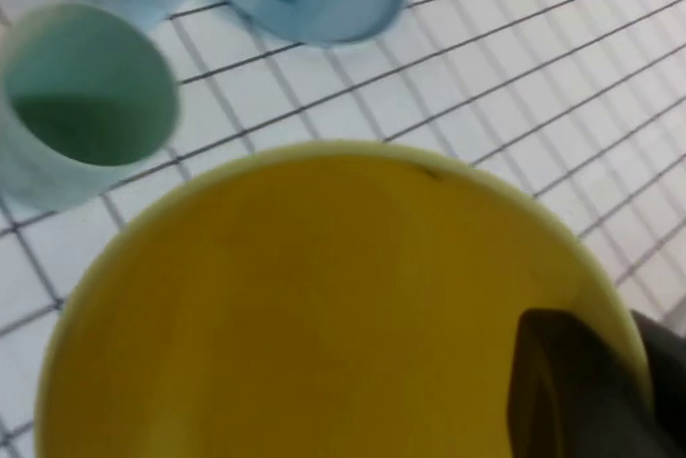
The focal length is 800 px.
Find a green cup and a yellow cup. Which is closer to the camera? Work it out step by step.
Green cup: at (86, 98), depth ≈ 39.1 cm
Yellow cup: at (304, 317), depth ≈ 16.1 cm
Compare the depths: 16.1 < 39.1
Closer to the camera: yellow cup
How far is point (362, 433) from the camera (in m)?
0.158
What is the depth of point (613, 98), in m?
0.674
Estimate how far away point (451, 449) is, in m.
0.150
